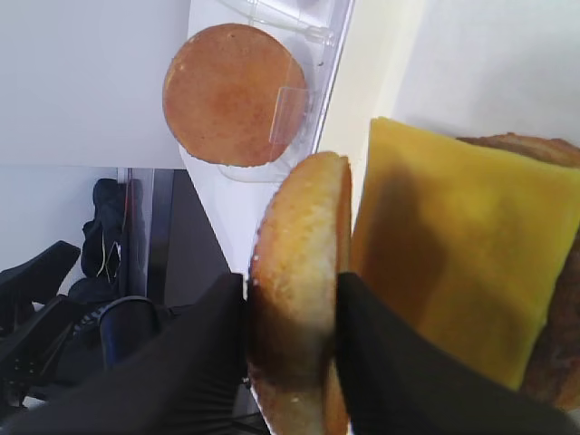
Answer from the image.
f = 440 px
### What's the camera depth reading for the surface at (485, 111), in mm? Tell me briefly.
Close to 179 mm.

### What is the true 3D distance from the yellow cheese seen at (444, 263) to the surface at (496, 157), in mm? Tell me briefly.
Roughly 38 mm.

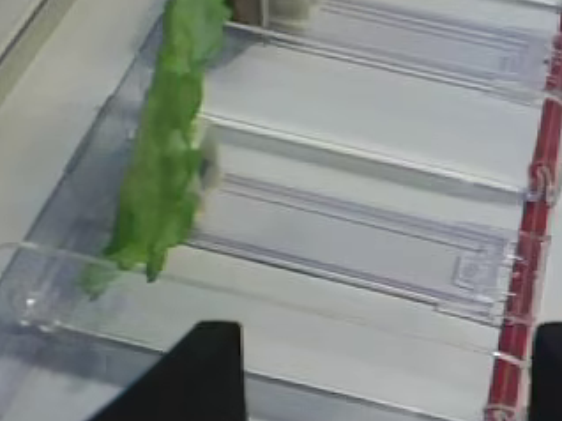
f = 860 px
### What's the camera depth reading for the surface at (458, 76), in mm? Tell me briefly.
Close to 386 mm.

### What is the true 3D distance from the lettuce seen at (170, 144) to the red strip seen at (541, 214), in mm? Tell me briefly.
Roughly 165 mm.

